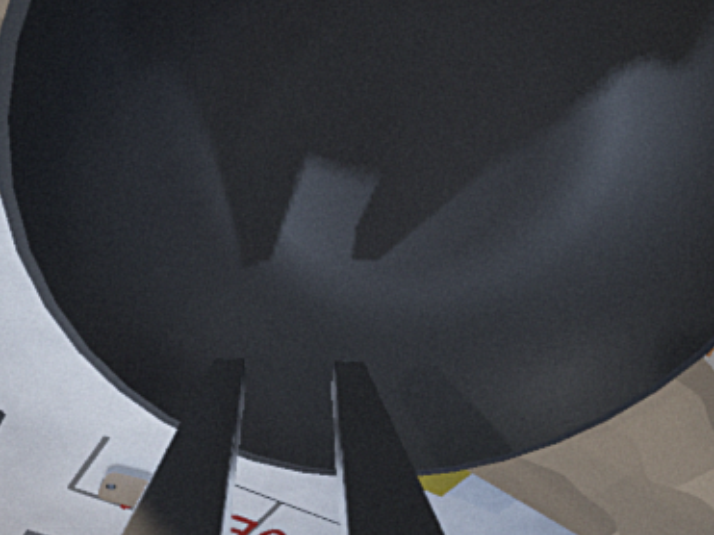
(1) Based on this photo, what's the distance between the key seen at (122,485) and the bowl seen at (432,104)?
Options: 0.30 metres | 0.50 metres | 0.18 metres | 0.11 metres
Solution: 0.18 metres
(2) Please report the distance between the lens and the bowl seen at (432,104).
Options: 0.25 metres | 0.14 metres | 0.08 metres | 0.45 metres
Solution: 0.14 metres
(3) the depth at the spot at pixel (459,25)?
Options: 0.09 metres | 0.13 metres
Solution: 0.13 metres
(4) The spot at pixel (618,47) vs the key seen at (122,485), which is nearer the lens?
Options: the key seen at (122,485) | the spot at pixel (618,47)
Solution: the spot at pixel (618,47)
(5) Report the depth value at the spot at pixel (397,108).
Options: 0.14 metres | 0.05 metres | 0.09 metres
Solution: 0.14 metres
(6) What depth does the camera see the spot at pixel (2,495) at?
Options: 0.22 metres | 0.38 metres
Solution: 0.22 metres
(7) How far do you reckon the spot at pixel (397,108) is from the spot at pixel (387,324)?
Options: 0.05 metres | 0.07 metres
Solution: 0.07 metres
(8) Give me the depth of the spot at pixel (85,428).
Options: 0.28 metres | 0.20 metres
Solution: 0.20 metres
